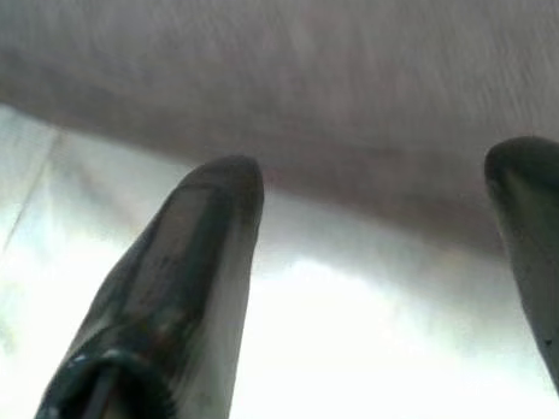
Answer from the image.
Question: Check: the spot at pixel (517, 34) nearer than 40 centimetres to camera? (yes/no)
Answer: Yes

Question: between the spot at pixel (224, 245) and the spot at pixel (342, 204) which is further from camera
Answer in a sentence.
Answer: Between the spot at pixel (224, 245) and the spot at pixel (342, 204), the one lying at greater depth is the spot at pixel (342, 204).

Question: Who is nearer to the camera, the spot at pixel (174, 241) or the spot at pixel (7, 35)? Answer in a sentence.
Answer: Between the spot at pixel (7, 35) and the spot at pixel (174, 241), the nearer to the camera turns out to be the spot at pixel (174, 241).

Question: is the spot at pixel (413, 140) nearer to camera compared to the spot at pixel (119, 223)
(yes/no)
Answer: Yes

